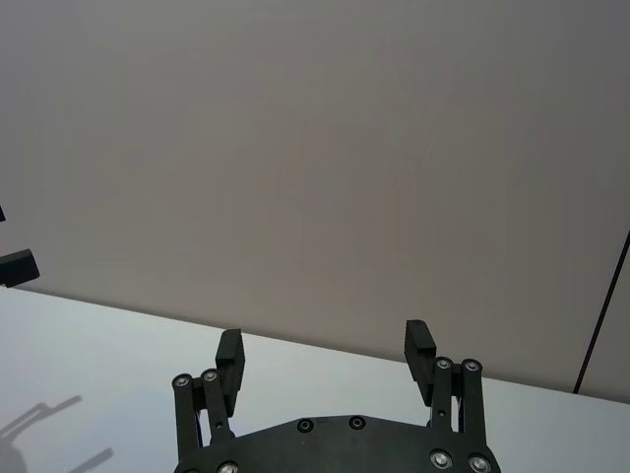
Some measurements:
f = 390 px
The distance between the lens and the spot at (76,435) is 14 inches.
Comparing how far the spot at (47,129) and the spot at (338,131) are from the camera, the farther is the spot at (47,129).
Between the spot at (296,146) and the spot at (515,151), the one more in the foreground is the spot at (515,151).
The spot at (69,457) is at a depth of 13 inches.
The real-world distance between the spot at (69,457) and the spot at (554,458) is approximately 17 inches.
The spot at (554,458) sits 14 inches from the camera.
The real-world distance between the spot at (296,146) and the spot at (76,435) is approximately 14 inches.
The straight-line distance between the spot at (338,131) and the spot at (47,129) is 14 inches.
